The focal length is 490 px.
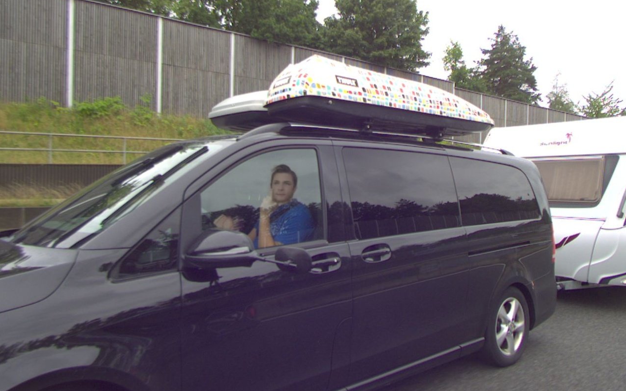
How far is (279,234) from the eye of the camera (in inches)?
162

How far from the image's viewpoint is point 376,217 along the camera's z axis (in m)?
3.39

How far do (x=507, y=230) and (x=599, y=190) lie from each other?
9.94ft

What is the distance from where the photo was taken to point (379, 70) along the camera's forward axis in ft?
11.0

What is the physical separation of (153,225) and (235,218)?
726 mm

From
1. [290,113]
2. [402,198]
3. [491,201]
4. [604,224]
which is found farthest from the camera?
[604,224]

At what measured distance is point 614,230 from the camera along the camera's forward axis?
5.82m

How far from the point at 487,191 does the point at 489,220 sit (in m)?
0.23

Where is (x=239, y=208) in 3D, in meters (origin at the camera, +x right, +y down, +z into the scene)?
(-0.42, 0.07, 2.84)

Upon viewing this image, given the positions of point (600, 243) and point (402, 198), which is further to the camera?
point (600, 243)

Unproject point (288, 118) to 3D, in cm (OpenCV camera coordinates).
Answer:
(-21, -63, 413)

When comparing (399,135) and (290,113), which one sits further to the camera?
(290,113)

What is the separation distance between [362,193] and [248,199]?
0.99 meters

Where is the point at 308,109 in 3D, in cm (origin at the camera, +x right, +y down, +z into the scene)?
(-4, -67, 397)

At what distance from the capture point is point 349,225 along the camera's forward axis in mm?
3362

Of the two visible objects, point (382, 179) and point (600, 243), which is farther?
point (600, 243)

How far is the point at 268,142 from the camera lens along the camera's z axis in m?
4.36

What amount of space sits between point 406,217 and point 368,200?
0.31 metres

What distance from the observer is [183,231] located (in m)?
3.00

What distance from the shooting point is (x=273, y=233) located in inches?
160

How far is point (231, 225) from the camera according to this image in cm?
276

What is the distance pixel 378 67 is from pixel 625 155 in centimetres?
431

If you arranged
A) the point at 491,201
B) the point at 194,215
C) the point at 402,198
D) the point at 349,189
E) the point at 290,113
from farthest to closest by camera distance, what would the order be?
the point at 290,113 → the point at 491,201 → the point at 402,198 → the point at 194,215 → the point at 349,189
